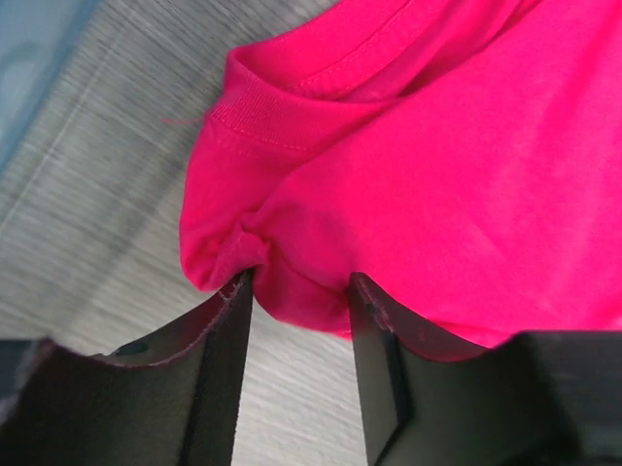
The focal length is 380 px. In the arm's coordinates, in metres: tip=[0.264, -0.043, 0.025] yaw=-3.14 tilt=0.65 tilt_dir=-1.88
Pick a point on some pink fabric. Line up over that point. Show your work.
Pink fabric: pixel (426, 146)
Where the gripper would land: (303, 281)
Error right in the image ≈ 0.047 m
Error up in the image ≈ 0.052 m
Image right, in the arm's axes = (cos(yaw), sin(yaw)) = (cos(-3.14), sin(-3.14)) = (-1.000, -0.002)
Image up, in the arm's axes = (-sin(yaw), cos(yaw)) = (0.002, -1.000)
Move = error right × image right + error up × image up = 0.047 × (-1.000, -0.002) + 0.052 × (0.002, -1.000) = (-0.047, -0.052) m
Target = tip + move = (0.264, -0.043) + (-0.047, -0.052) = (0.217, -0.095) m
Length of the move = √((-0.047)² + (-0.052)²) = 0.070 m
Lined up to begin with (within 0.02 m)? 0.070 ≥ 0.02, so no
